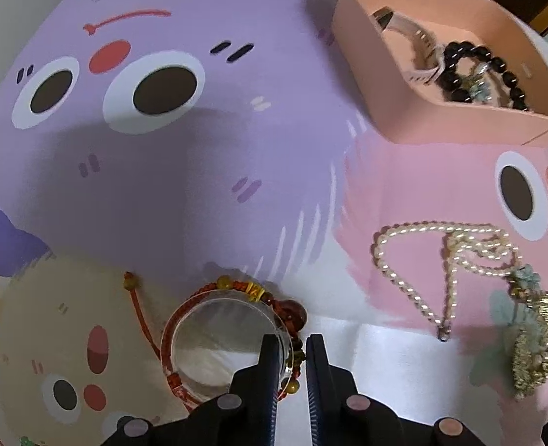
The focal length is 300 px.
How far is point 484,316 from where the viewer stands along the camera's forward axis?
14.1 cm

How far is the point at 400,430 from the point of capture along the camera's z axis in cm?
5.4

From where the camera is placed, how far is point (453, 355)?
0.134 meters

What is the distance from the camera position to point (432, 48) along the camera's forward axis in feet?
0.552

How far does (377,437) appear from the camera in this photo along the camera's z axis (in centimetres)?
5.2

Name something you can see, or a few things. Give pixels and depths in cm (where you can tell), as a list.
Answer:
- cloth (201, 172): 15.1 cm
- red bracelet (235, 329)

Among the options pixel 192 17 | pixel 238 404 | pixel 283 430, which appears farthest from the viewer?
pixel 192 17

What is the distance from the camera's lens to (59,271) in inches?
5.27

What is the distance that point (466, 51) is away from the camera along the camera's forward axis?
17.5cm

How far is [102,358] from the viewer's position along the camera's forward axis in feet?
0.409

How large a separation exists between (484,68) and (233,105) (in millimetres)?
204

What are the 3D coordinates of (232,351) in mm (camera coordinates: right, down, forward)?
(-20, 59, 130)

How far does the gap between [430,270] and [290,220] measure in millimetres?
80

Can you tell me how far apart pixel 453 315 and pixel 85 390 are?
0.678 feet

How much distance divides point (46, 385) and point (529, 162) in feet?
1.206

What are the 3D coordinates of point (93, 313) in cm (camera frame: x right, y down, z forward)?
(-9.4, 4.2, 13.0)

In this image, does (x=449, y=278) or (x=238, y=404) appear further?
(x=449, y=278)

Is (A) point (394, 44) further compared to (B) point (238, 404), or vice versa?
(A) point (394, 44)
